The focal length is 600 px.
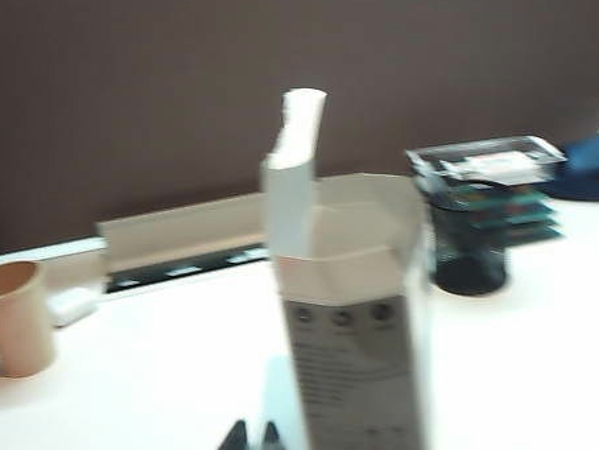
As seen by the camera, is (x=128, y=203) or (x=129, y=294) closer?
(x=129, y=294)

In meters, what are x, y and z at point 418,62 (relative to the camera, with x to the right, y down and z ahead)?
(0.168, -0.228, 0.832)

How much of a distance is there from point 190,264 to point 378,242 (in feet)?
1.230

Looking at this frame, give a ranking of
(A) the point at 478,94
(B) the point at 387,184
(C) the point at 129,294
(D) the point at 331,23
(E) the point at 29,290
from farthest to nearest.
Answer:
(A) the point at 478,94 > (D) the point at 331,23 > (C) the point at 129,294 > (E) the point at 29,290 > (B) the point at 387,184

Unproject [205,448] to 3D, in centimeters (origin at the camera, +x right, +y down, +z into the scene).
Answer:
(-7.3, 17.3, 47.5)

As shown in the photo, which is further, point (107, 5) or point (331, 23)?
point (331, 23)

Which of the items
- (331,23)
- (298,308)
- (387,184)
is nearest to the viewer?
(298,308)

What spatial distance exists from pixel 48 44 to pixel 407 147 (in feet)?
1.631

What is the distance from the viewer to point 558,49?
87.5cm

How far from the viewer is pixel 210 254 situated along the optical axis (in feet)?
2.599

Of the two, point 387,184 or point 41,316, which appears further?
point 41,316

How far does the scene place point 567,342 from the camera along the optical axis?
54.0 centimetres

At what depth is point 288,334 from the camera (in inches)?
14.26

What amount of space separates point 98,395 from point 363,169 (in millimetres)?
487

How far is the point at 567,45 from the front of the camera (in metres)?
0.875

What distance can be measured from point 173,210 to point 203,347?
0.259 metres

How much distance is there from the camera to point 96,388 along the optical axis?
56.0cm

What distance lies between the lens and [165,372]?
569 millimetres

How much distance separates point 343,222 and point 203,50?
40.7cm

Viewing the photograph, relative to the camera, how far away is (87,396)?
551mm

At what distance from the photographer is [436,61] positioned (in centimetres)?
83.7

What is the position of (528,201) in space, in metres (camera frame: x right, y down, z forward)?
(0.280, -0.029, 0.727)

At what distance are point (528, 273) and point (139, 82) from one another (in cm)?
52.0
